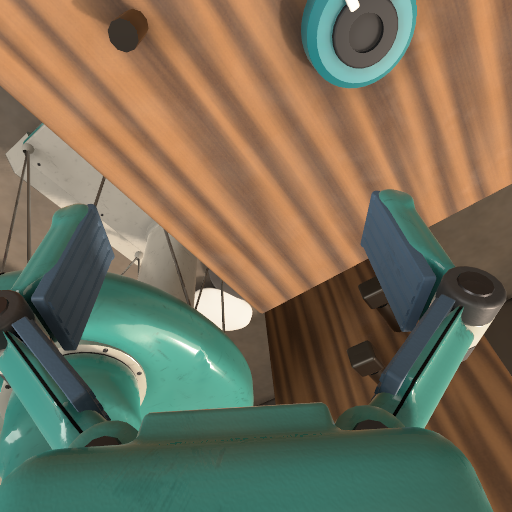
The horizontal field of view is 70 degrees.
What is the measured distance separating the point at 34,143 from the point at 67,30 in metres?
0.746

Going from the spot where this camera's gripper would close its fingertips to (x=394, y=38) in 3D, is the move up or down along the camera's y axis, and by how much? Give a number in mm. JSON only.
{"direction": "up", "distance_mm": 162}

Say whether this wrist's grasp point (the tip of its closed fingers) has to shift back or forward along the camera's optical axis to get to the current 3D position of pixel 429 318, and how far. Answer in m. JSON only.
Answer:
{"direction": "back", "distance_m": 0.049}

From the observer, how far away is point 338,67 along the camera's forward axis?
30.7 centimetres

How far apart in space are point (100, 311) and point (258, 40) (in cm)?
31.9

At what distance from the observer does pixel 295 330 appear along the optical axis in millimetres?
934

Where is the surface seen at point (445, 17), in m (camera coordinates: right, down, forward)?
(0.166, -0.210, 0.320)

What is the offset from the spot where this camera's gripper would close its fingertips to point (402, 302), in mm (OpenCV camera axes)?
(51, 26, -27)

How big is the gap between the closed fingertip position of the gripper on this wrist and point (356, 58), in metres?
0.239

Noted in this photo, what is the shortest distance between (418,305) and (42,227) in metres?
1.503

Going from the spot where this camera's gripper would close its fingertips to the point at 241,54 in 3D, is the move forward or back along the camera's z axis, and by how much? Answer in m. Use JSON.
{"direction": "forward", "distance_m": 0.191}

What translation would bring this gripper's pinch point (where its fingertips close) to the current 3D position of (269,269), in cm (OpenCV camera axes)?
(2.6, 3.1, 36.6)

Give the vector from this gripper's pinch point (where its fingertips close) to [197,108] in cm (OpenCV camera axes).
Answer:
(-5.0, -13.1, 21.8)

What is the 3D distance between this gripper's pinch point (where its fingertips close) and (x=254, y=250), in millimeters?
342

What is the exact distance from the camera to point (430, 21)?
321mm

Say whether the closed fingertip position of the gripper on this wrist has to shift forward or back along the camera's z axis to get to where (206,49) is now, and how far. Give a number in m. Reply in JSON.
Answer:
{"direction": "forward", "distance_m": 0.186}

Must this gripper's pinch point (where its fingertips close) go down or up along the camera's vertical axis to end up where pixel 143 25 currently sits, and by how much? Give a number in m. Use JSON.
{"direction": "up", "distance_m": 0.171}

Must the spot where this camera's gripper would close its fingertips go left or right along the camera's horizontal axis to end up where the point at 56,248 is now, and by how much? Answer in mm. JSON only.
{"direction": "left", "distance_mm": 52}

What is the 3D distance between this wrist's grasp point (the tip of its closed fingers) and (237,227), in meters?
0.316

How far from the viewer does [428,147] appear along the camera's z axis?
40.0cm
